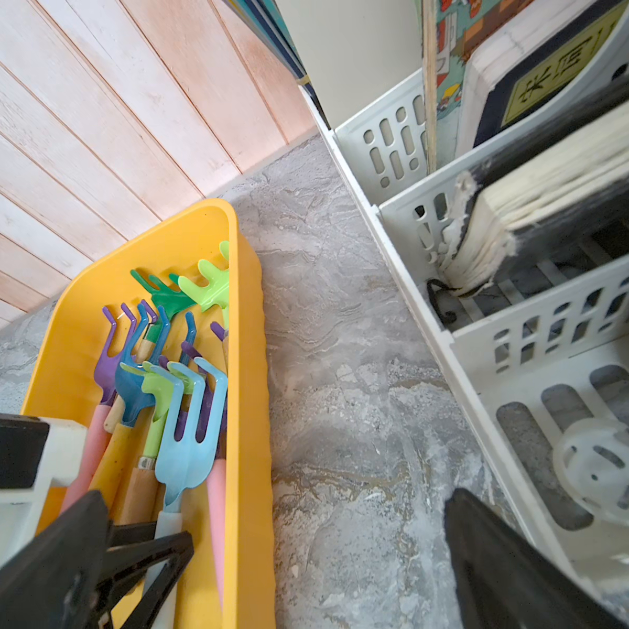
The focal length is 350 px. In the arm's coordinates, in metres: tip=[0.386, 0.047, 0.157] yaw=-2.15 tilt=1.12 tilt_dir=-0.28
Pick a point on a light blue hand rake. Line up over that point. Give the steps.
Light blue hand rake: at (185, 451)
Going straight down, the gripper lands at: (413, 535)
Offset right in the image ~ -0.150 m
Offset up in the image ~ 0.051 m
Image right, in the arm's axes = (cos(yaw), sin(yaw)) = (cos(-2.15), sin(-2.15)) = (-0.547, -0.837)
Image up, in the arm's axes = (-sin(yaw), cos(yaw)) = (0.837, -0.547)
Move = offset right * image right + offset up * image up = -0.150 * (-0.547, -0.837) + 0.051 * (0.837, -0.547) = (0.125, 0.098) m
Goal = tip + move = (0.386, 0.047) + (0.125, 0.098) = (0.511, 0.145) m
Length of the move = sqrt(0.125**2 + 0.098**2) = 0.159 m
Lined up already (within 0.02 m)? 0.159 >= 0.02, so no
